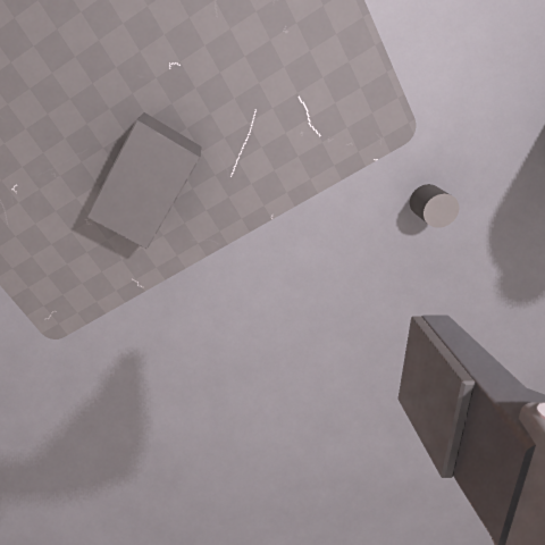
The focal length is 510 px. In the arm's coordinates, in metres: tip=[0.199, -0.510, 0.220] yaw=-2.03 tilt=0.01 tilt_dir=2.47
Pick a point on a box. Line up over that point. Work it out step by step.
Box: at (144, 181)
Spot straight below the gripper: (193, 169)
Error right in the image ≈ -0.025 m
Error up in the image ≈ 0.002 m
Image right, in the arm's axes = (cos(yaw), sin(yaw)) = (cos(-2.03), sin(-2.03)) = (-0.443, -0.896)
Image up, in the arm's axes = (-sin(yaw), cos(yaw)) = (0.896, -0.443)
Move = error right * image right + error up * image up = -0.025 * (-0.443, -0.896) + 0.002 * (0.896, -0.443) = (0.013, 0.022) m
New position = tip + move = (0.199, -0.510) + (0.013, 0.022) = (0.212, -0.488) m
Length of the move = sqrt(0.013^2 + 0.022^2) = 0.026 m
Already lined up (within 0.02 m)? 0.026 >= 0.02, so no
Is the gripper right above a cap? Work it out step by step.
Cap: at (434, 206)
Spot straight below the gripper: (193, 169)
Error right in the image ≈ 0.139 m
Error up in the image ≈ -0.017 m
Image right, in the arm's axes = (cos(yaw), sin(yaw)) = (cos(-2.03), sin(-2.03)) = (-0.443, -0.896)
Image up, in the arm's axes = (-sin(yaw), cos(yaw)) = (0.896, -0.443)
Move = error right * image right + error up * image up = 0.139 * (-0.443, -0.896) + (-0.017) * (0.896, -0.443) = (-0.077, -0.117) m
New position = tip + move = (0.199, -0.510) + (-0.077, -0.117) = (0.122, -0.627) m
Length of the move = sqrt((-0.077)^2 + (-0.117)^2) = 0.140 m
Lined up (within 0.02 m)? 0.140 >= 0.02, so no
